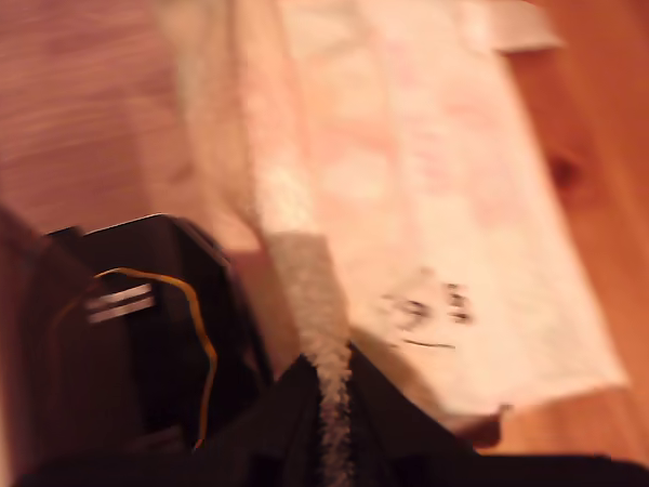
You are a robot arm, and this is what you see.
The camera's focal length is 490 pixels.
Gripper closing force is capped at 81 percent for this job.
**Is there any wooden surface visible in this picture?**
Yes, a reddish-brown wooden surface shows along the right side.

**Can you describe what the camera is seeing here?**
The view is blurry and warmly lit, with a large pale, pinkish sheet-like item with a few dark marks lying on a reddish-brown wooden surface. On the left is a dark object with a thin yellow-orange curved strand across it. Black gripper parts come in from the bottom edge, with a pale fuzzy strip running up from between them.

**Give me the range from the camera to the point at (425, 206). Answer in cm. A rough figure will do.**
Approximately 24 centimetres

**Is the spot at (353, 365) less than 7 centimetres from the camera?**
No

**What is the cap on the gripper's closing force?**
81 percent.

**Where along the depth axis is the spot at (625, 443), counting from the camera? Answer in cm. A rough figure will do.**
Approximately 21 centimetres

